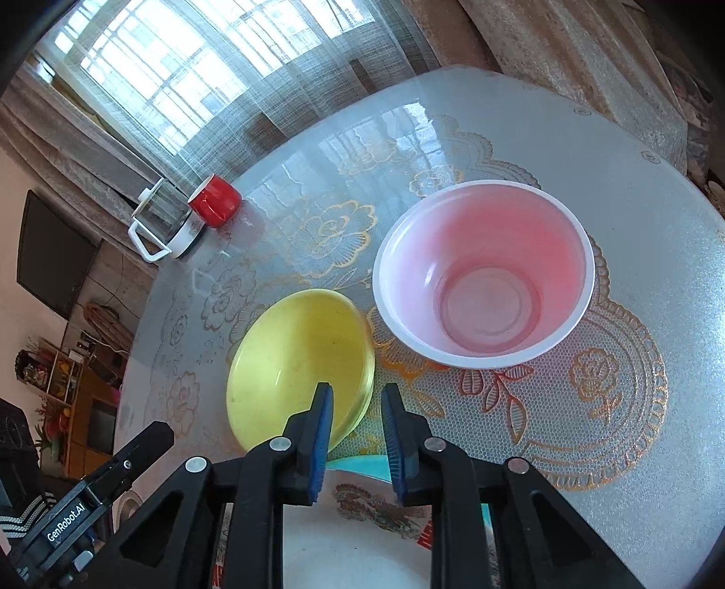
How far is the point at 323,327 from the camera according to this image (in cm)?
18.8

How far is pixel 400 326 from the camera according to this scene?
0.415 ft

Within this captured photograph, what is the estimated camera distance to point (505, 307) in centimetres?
15.5

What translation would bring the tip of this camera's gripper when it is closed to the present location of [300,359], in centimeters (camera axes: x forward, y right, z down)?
(6.8, -4.1, -0.5)

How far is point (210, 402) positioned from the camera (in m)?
0.253

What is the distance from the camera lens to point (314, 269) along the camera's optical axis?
26.5 centimetres

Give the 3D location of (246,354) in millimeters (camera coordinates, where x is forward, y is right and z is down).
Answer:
(193, -81, 28)

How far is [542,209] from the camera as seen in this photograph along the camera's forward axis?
0.118 metres

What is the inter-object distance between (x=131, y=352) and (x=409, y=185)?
65.6 centimetres

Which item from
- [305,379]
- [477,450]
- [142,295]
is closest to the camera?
[477,450]

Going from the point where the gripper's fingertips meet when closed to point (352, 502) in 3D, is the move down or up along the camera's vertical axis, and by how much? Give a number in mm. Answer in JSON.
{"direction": "down", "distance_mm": 43}

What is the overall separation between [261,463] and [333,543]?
90 millimetres

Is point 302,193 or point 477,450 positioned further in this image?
point 302,193

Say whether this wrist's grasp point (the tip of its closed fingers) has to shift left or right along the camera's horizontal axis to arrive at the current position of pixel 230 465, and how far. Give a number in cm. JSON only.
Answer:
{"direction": "left", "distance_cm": 4.0}

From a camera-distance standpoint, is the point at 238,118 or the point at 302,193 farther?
the point at 238,118

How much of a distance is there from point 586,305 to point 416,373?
10.7 cm

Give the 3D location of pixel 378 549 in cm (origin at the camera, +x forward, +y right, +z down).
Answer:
(10.0, 1.1, 11.3)

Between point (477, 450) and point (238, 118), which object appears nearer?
point (477, 450)

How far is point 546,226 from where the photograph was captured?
0.118 metres

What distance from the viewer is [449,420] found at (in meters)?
0.143

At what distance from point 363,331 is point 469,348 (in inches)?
2.50

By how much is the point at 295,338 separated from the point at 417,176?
8.08 inches

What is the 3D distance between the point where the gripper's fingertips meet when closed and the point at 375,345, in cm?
6.6

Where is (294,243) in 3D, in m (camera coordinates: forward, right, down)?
(0.308, -0.071, -0.084)

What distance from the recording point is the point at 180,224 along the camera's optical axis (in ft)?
1.674

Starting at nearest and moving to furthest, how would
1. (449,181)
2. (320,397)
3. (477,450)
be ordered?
(320,397)
(477,450)
(449,181)

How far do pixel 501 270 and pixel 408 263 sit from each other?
6.6 cm
